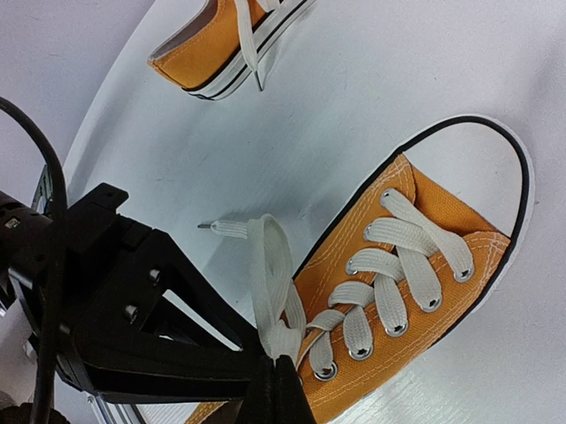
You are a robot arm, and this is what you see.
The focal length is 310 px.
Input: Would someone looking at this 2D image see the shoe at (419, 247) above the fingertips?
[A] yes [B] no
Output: [A] yes
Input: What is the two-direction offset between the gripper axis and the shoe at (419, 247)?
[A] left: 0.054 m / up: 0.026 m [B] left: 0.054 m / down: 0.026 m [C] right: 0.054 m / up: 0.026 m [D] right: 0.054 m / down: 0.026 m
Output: [C] right: 0.054 m / up: 0.026 m
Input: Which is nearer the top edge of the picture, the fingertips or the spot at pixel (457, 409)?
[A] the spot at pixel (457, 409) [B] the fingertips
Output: [B] the fingertips
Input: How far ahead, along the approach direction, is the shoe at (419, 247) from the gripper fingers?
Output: 0.031 m
